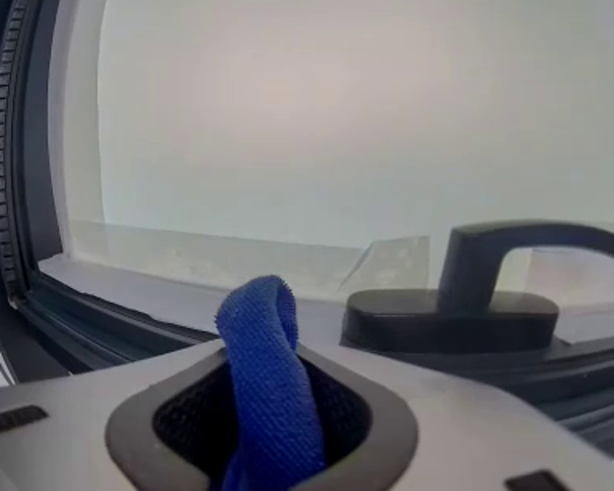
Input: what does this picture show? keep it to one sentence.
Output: a folded blue cloth sticks up out of a dark opening in a pale gripper, in front of a frosted-looking window with a dark frame and a black handle.
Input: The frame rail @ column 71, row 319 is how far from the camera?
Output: 14.2 centimetres.
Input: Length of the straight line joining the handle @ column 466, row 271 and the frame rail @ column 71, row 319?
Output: 27.5 centimetres.
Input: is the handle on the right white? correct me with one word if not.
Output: black
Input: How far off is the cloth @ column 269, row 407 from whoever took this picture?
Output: 7.2 centimetres.
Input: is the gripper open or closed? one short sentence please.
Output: i can't tell if it's open or closed, since no separate jaws are clearly visible.
